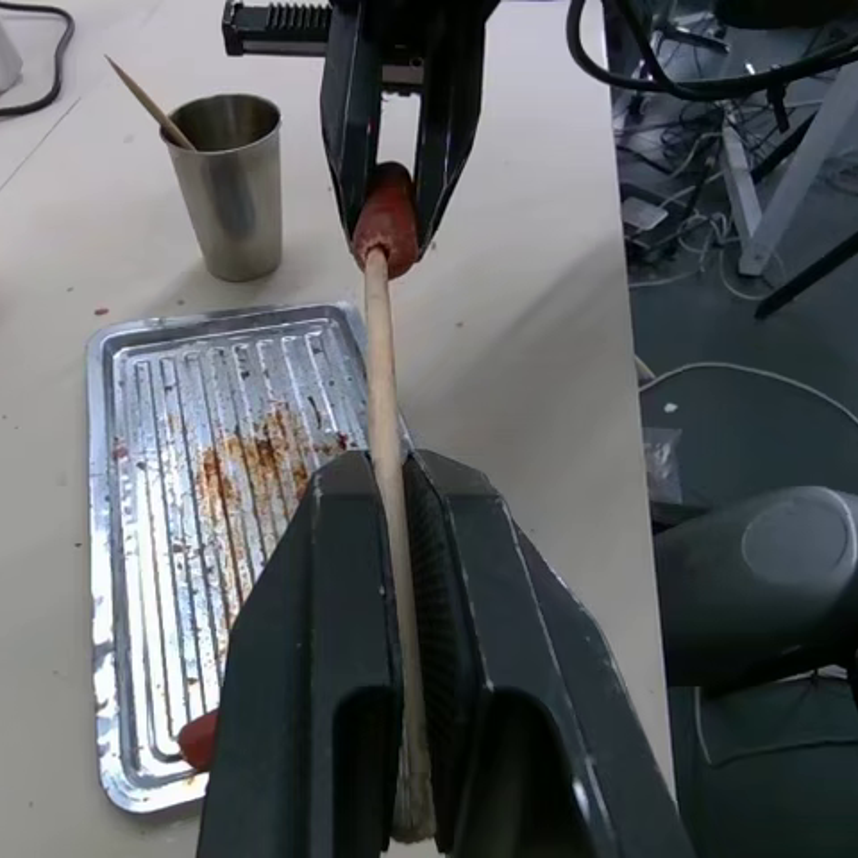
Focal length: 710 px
Input: Would rotating the camera to the left push the cup further from the centre of view?
Output: no
Input: If this photo were printed on thin paper, held up to a light and viewed from the back, on which side would the cup be: left or right?
Output: right
